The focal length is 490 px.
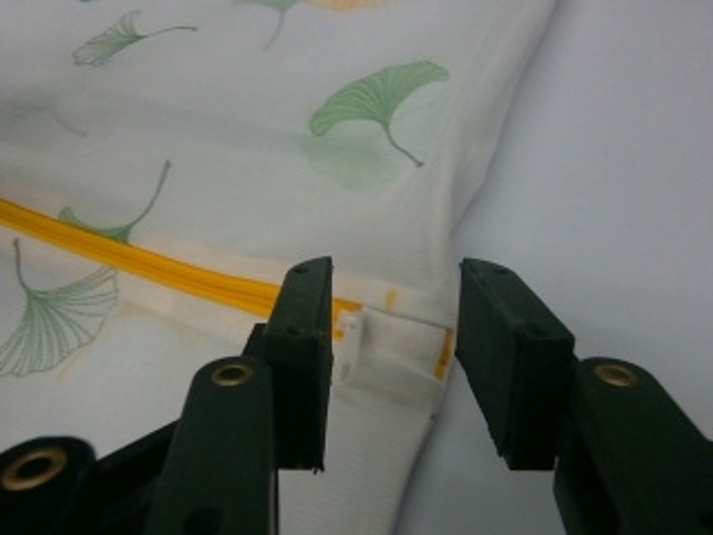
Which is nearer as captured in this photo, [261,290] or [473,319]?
[473,319]

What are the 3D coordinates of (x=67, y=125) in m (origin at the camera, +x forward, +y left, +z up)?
(0.224, 0.135, 0.066)

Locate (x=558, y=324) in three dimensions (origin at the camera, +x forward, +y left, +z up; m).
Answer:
(0.077, -0.032, -0.009)

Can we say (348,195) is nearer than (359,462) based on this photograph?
No

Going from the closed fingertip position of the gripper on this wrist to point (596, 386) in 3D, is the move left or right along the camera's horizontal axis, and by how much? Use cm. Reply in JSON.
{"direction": "right", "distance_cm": 2.6}

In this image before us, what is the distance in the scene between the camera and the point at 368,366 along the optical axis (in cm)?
13.2

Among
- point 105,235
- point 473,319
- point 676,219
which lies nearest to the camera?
point 473,319

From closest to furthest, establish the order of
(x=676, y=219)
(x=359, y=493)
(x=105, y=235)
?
(x=359, y=493)
(x=676, y=219)
(x=105, y=235)

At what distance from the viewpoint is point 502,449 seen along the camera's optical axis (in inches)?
3.13

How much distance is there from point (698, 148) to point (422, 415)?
0.448 ft

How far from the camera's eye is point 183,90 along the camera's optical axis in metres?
0.224

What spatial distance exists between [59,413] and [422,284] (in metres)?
0.125

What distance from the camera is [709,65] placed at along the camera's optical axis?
0.187 meters

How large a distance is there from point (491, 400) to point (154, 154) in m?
0.178

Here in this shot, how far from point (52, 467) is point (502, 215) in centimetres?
14.7

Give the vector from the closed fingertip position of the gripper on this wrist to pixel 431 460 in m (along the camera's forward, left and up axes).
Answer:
(0.018, -0.012, -0.044)

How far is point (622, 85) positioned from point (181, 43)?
0.205 m

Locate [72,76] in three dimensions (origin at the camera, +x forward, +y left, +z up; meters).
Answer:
(0.243, 0.144, 0.097)

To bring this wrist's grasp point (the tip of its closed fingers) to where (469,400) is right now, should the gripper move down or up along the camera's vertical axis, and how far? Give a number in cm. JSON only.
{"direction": "down", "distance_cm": 2.9}

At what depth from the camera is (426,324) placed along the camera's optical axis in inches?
5.37

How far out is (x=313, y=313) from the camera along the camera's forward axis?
8.0cm

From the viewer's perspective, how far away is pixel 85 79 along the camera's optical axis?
24.1cm

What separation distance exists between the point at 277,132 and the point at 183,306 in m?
0.081

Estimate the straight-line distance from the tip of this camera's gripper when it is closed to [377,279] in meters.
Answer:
0.043

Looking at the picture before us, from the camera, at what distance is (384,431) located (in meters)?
0.134

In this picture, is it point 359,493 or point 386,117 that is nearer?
point 359,493

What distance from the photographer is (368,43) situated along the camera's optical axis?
0.220 meters
